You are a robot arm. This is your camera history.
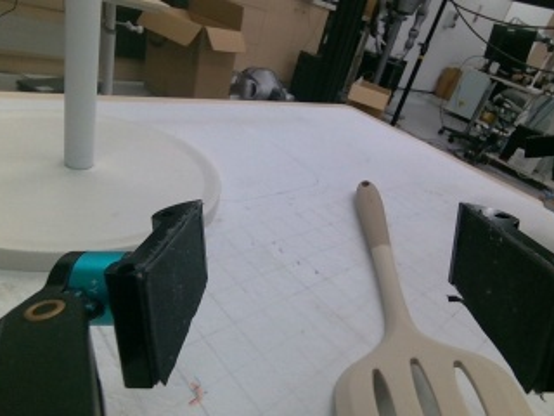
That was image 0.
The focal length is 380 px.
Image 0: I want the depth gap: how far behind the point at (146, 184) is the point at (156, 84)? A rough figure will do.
2.15 m.
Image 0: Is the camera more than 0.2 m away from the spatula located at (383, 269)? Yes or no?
Yes.
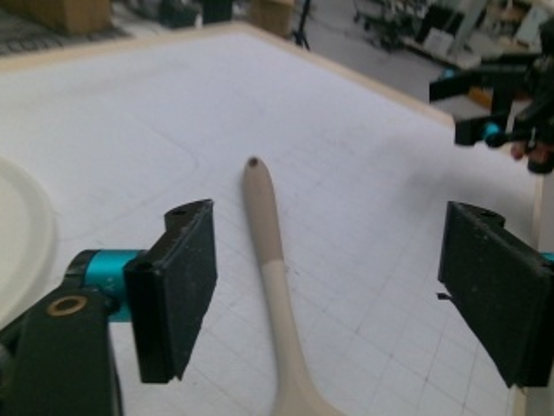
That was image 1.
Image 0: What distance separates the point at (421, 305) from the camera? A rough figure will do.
0.26 m.
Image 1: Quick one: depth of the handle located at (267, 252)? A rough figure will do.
0.26 m.
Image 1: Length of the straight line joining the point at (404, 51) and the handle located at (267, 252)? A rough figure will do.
3.35 m.
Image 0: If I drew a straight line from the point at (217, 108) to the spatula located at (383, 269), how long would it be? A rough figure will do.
0.34 m.
